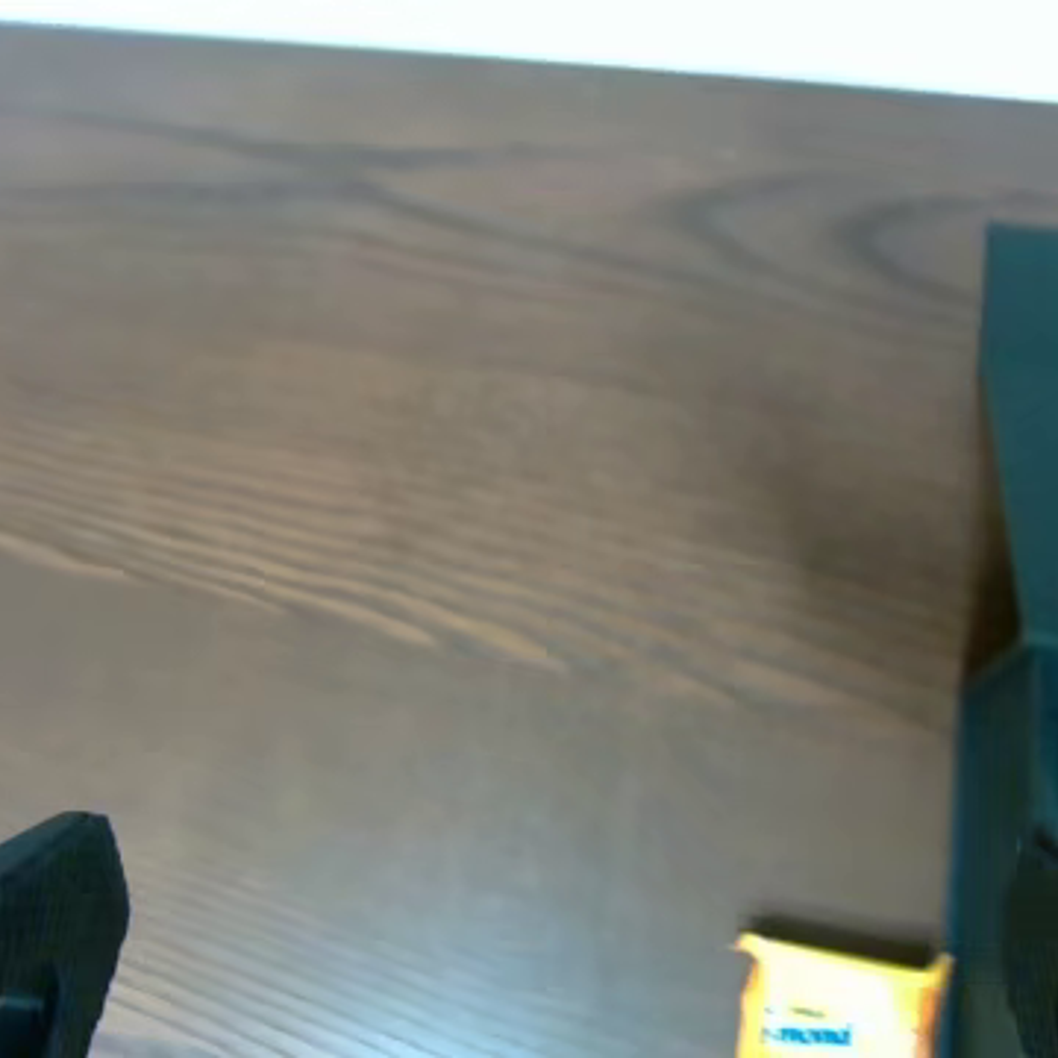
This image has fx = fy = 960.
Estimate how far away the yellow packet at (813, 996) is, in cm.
34.3
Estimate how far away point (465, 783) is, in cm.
40.8
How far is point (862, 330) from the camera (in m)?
0.466
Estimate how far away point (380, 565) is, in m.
0.451
